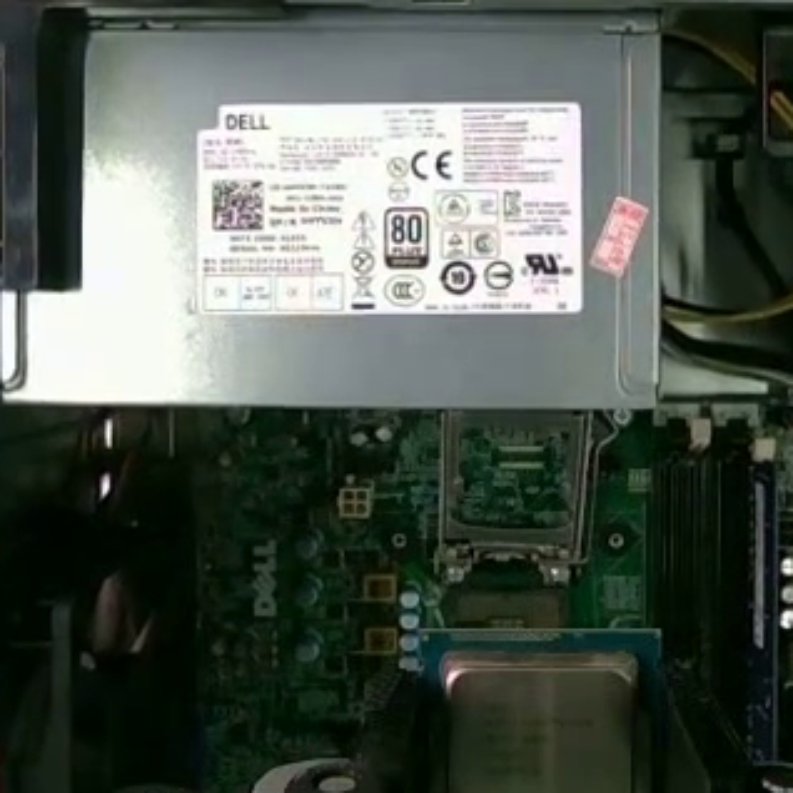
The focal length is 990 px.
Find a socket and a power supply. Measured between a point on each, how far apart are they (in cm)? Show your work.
Socket: at (517, 485), depth ~ 34.1 cm
Power supply: at (335, 213), depth ~ 19.9 cm
Gap across the image ~ 8.9 cm
Depth gap = 34.1 - 19.9 = 14.2 cm
Distance = sqrt(gap across the image**2 + depth gap**2) = sqrt(8.9**2 + 14.2**2) = 16.8 cm
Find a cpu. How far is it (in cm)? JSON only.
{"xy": [539, 756], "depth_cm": 14.9}
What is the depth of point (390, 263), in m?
0.20
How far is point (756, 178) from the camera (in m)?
0.35
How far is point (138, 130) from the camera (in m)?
0.20
